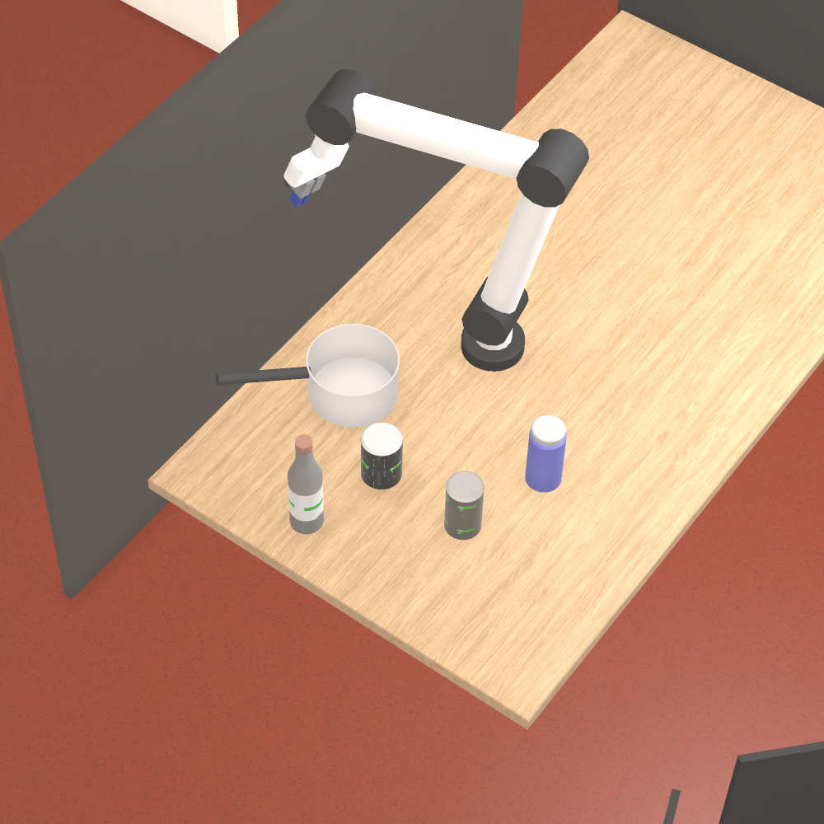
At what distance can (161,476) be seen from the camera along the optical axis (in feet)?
12.64

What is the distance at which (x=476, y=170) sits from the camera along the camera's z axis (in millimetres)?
4334

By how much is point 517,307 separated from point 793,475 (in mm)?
1012

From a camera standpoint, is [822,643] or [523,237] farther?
[822,643]

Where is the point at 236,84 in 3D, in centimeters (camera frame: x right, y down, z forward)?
(-32.2, -60.2, 396.2)

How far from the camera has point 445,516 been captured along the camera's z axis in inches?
148.07

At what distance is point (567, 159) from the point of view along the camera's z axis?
3578 mm

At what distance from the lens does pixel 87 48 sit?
5.44 m

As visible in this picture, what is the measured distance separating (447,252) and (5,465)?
1127 millimetres

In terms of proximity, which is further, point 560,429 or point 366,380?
point 366,380

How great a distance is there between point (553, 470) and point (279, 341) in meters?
1.05

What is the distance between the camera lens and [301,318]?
4.69m

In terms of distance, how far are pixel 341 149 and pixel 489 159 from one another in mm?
364

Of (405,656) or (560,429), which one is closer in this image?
(560,429)

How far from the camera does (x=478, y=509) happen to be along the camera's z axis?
12.204 ft

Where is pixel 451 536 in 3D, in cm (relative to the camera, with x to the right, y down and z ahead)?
(7.0, 21.9, 377.9)

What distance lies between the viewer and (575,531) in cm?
379.5

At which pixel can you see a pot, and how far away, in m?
(342,375), 3.998 m
